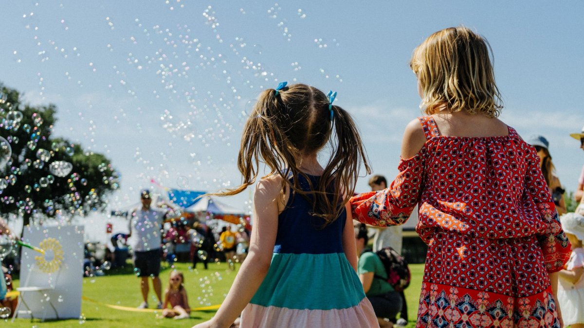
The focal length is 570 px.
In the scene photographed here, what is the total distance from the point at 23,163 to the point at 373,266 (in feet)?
71.6

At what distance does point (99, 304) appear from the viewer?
28.7 feet

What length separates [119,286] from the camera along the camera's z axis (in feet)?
40.4

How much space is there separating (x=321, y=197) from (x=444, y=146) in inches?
18.3

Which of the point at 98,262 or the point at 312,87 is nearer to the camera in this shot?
the point at 312,87

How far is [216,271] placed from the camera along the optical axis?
1700 cm

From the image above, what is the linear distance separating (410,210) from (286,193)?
0.48 meters

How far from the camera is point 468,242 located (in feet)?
6.05

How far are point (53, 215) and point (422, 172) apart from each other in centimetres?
2113

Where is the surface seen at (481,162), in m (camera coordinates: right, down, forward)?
(0.64, -0.01, 1.91)

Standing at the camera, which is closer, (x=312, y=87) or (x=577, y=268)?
(x=312, y=87)

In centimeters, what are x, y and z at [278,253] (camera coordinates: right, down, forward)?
(-5, 32, 202)

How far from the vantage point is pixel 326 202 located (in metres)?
2.05

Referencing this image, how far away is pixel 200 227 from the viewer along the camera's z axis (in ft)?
63.1

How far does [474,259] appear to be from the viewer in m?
1.82

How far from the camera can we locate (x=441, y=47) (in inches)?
81.2

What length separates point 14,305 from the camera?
7.20m

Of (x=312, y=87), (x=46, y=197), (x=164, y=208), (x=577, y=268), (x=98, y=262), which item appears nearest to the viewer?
(x=312, y=87)

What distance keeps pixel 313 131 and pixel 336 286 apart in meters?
0.57

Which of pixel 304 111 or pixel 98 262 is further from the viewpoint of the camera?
pixel 98 262

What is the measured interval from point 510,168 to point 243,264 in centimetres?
97

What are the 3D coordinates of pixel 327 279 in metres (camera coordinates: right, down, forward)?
(0.13, 0.41, 1.99)

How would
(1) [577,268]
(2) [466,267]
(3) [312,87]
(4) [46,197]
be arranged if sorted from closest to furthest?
(2) [466,267] → (3) [312,87] → (1) [577,268] → (4) [46,197]
